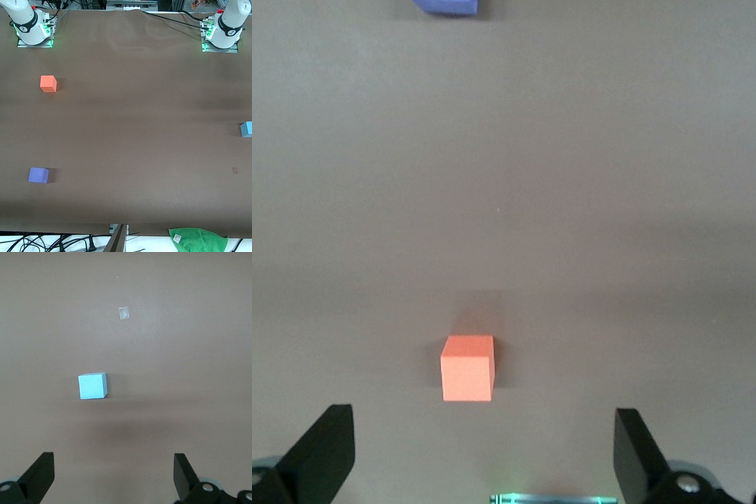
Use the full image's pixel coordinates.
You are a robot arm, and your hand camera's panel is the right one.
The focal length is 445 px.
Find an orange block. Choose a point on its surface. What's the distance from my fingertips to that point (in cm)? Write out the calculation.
Where the fingertips would meet: pixel (488, 416), depth: about 16.4 cm
Orange block: pixel (466, 369), depth: about 55.0 cm
Forward = object depth - fingertip depth = 55.0 - 16.4 = 38.6 cm
Right of the fingertips: about -5.2 cm
Down from the fingertips: about 8.2 cm
Straight-line distance = sqrt(forward^2 + right^2 + down^2) = sqrt(38.6^2 + (-5.2)^2 + 8.2^2) = 39.8 cm
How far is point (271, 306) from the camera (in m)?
0.59
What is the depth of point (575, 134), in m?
0.52
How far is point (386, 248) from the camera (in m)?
0.56
